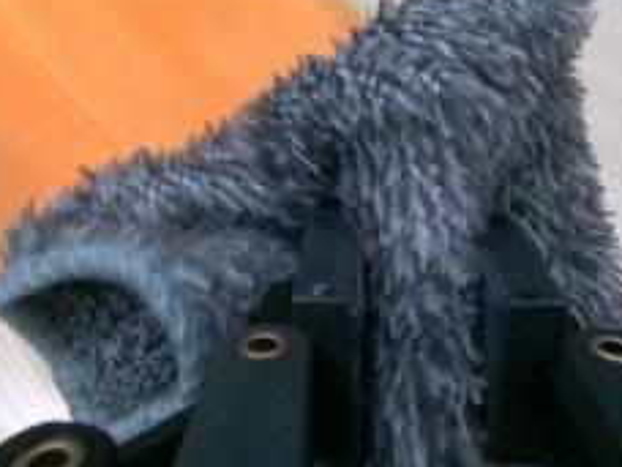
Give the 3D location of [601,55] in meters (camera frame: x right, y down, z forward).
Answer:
(0.125, -0.076, 0.244)

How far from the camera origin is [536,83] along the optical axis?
8.9cm

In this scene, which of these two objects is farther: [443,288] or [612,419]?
[443,288]

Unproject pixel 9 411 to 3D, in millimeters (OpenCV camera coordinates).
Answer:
(-88, 52, 181)

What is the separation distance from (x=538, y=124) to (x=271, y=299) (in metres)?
0.051

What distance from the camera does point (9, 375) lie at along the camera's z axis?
18.7 centimetres

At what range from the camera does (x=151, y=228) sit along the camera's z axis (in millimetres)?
97

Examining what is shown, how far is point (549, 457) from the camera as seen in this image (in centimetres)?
7.2

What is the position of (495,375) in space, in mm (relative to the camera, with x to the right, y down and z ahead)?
(23, 18, 74)

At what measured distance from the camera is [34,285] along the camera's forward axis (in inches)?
3.92

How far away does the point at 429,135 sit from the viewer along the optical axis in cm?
8.4

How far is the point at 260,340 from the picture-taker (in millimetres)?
71

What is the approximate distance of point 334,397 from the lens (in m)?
0.074

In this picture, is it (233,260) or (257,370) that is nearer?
(257,370)

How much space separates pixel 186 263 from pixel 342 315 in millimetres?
30

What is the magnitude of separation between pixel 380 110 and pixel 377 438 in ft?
0.147

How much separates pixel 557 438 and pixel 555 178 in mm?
43

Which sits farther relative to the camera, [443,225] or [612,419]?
[443,225]

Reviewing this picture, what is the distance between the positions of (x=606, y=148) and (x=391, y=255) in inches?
6.62

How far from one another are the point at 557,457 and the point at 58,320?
0.080 m

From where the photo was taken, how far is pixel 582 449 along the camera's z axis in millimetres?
63
